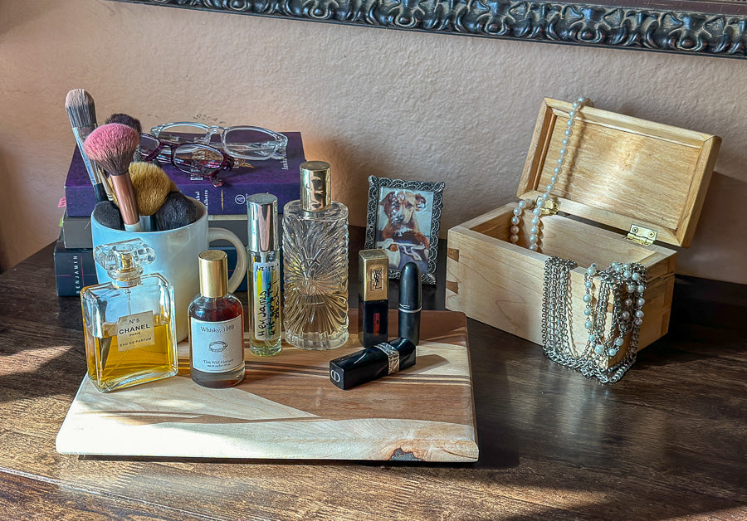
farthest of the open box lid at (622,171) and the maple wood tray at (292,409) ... the open box lid
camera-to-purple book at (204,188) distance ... 1.16 m
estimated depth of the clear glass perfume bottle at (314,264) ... 1.05 m
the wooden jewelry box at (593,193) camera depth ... 1.19 m
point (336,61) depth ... 1.28 m
